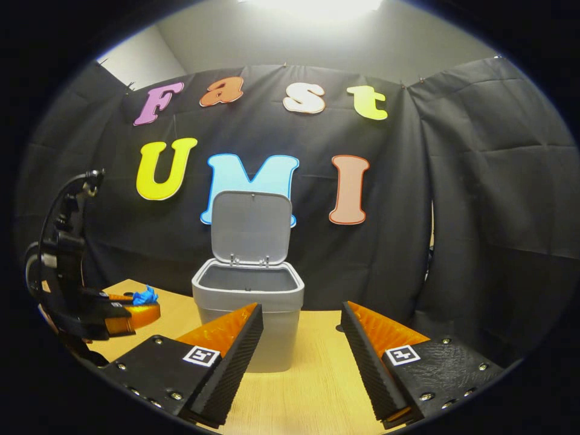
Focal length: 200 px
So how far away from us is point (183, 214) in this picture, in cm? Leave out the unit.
67.8
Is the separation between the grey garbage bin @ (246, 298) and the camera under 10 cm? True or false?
False.
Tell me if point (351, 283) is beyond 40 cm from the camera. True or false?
True.
